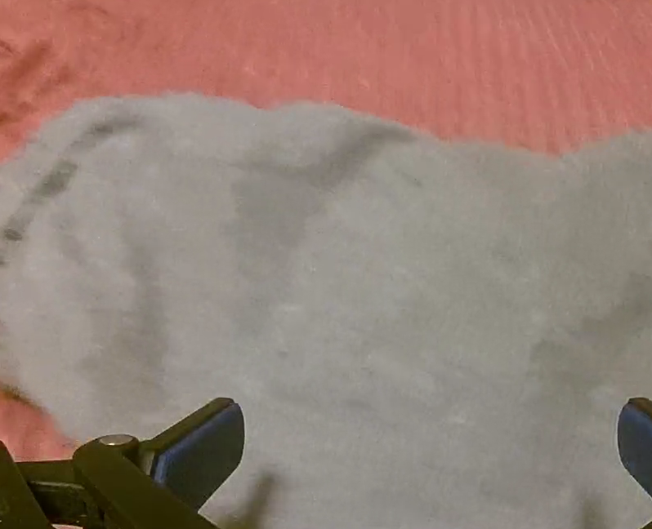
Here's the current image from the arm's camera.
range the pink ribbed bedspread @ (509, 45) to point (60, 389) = 319 millimetres.
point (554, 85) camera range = 322 millimetres.
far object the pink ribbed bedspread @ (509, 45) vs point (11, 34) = Point (11, 34).
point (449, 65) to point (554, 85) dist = 64 millimetres.
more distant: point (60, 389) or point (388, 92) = Point (388, 92).
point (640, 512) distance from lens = 173 millimetres.
